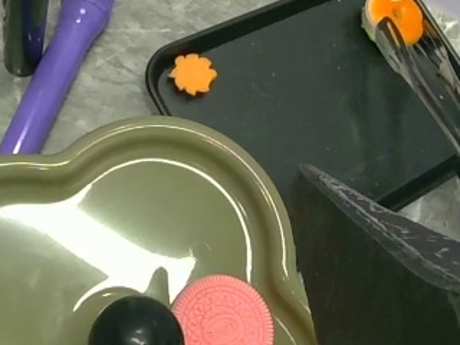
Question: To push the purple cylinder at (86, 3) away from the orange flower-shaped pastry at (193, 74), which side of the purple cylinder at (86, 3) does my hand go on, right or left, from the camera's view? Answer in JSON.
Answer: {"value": "right"}

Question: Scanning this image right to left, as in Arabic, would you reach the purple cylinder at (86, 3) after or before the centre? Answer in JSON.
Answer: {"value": "after"}

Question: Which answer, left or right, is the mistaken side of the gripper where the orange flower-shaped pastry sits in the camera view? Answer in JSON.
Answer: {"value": "left"}

